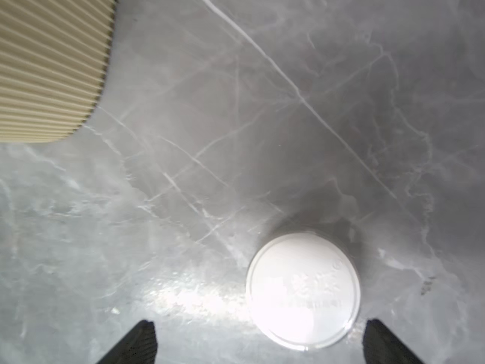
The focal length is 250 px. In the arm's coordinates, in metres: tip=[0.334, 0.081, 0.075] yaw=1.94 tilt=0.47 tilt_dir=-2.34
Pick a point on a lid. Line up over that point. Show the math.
Lid: at (303, 291)
Where the gripper would land: (271, 283)
Gap right in the picture ≈ 0.017 m
Gap up in the picture ≈ -0.002 m
Picture right, in the arm's axes = (cos(yaw), sin(yaw)) = (cos(1.94), sin(1.94)) = (-0.361, 0.933)
Picture up, in the arm's axes = (-sin(yaw), cos(yaw)) = (-0.933, -0.361)
Move = gap right × picture right + gap up × picture up = 0.017 × (-0.361, 0.933) + (-0.002) × (-0.933, -0.361) = (-0.004, 0.017) m
New position = tip + move = (0.334, 0.081) + (-0.004, 0.017) = (0.330, 0.098) m
Distance to move = √((-0.004)² + 0.017²) = 0.017 m
Lined up before moving (within 0.02 m)? 0.017 < 0.02, so yes
